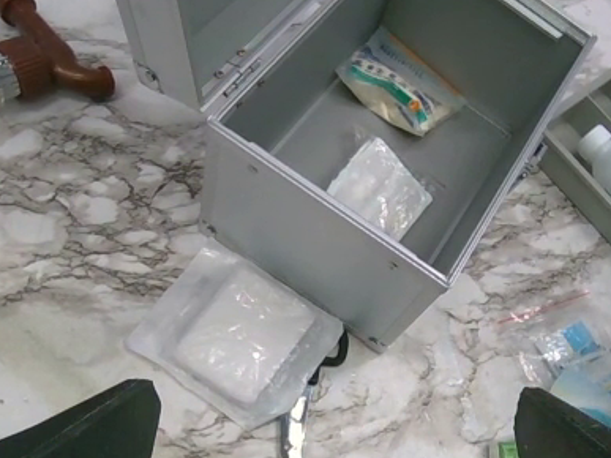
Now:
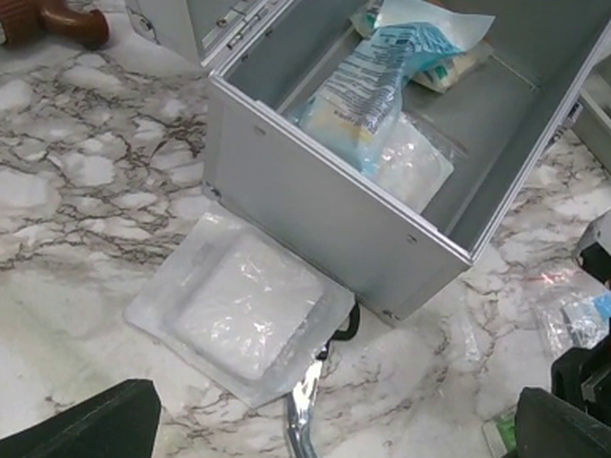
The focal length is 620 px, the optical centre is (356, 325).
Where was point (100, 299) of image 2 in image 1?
[103, 328]
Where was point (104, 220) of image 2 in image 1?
[108, 255]
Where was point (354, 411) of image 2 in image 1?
[343, 433]
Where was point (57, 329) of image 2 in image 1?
[62, 356]
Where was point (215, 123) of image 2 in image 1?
[212, 165]
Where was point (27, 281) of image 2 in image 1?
[35, 312]
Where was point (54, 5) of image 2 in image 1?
[65, 62]
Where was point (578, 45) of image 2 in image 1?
[545, 94]
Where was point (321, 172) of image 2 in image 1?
[310, 206]
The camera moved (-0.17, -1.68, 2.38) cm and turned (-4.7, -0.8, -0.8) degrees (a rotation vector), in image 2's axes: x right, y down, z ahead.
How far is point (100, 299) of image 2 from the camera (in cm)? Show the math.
In image 1: (103, 328)
Lens distortion: small
Corrected for the turn = (103, 328) rotated by (4.7, 0.8, 0.8) degrees = (113, 274)
Shift in y = 274 - 299 = -25 px
Pixels from centre = 274 - 325 = -51 px
Depth = (focal length * move down - pixels from centre * move ahead) / shift = (620 * (-1.68) - (-51) * 2.38) / (-25) = (-1041.6 - (-121.38)) / (-25) = -920.22 / (-25) = 36.8 cm
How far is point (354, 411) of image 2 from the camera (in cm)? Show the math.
In image 1: (343, 433)
Lens distortion: small
Corrected for the turn = (343, 433) rotated by (4.7, 0.8, 0.8) degrees = (351, 381)
Shift in y = 381 - 411 = -30 px
Pixels from centre = 381 - 325 = 56 px
Depth = (focal length * move down - pixels from centre * move ahead) / shift = (620 * (-1.68) - 56 * 2.38) / (-30) = (-1041.6 - 133.28) / (-30) = -1174.88 / (-30) = 39.2 cm
